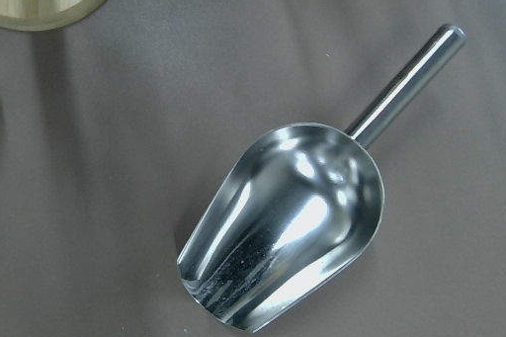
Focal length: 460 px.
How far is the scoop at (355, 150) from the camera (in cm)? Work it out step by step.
True size ≈ 23.6 cm
Opposite edges: (202, 304), (464, 42)
Size in pixels = √((464 - 202)² + (304 - 42)²) = 371 px
Depth = focal length × true size / size in pixels = 460 × 23.6 / 371 = 29.3 cm
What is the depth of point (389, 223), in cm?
32.3
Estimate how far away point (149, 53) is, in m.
0.340
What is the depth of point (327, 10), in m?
0.341
